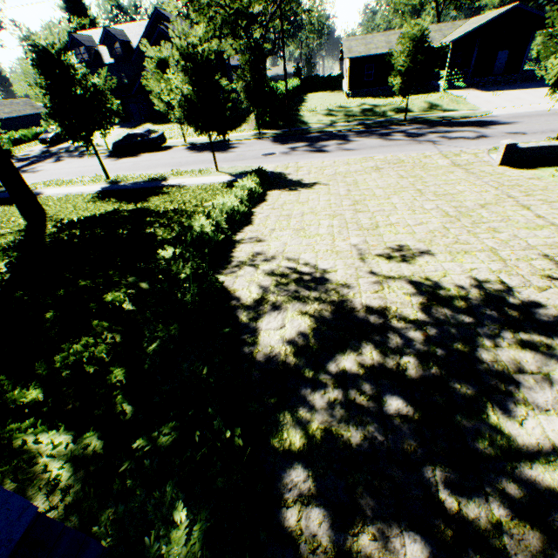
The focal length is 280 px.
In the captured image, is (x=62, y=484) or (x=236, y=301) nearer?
(x=62, y=484)

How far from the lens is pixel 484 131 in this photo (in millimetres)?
17438

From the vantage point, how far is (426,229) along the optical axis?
22.2 ft

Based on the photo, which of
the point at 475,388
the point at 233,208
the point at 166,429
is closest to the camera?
the point at 166,429

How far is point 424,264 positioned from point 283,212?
4.93 metres

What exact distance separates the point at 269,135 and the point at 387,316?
78.1 feet

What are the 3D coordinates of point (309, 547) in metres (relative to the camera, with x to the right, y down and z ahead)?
(0.25, 2.19, 2.28)

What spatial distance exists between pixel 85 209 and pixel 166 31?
2989cm

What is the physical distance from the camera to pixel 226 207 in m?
8.65

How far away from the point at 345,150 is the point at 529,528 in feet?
59.3

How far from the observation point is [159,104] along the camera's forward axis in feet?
79.0

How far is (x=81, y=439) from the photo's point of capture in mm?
2859

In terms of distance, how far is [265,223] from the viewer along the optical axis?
8266 millimetres

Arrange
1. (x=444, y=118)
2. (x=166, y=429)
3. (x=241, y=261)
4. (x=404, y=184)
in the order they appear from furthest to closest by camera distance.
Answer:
(x=444, y=118), (x=404, y=184), (x=241, y=261), (x=166, y=429)

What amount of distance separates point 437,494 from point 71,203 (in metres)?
16.7

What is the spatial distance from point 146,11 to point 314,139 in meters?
85.7

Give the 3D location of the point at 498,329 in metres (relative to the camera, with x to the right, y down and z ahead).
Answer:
(3.02, 0.69, 3.85)

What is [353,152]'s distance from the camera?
16641 mm

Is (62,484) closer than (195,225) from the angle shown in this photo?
Yes

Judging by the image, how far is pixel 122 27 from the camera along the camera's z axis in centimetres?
3888

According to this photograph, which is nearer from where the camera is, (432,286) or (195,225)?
(432,286)

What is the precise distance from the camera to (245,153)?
19797 millimetres

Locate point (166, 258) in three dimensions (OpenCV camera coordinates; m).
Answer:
(-2.19, -0.40, 5.45)
